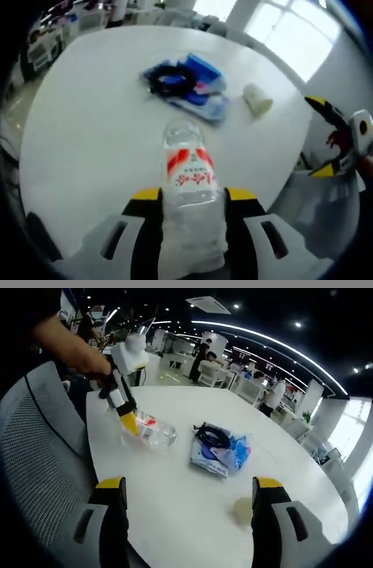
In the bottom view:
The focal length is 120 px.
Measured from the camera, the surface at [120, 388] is 19.1 cm away.
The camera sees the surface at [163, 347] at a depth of 532.6 cm.
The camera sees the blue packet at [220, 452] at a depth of 32.5 cm.
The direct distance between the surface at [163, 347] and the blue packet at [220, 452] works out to 662.7 cm.
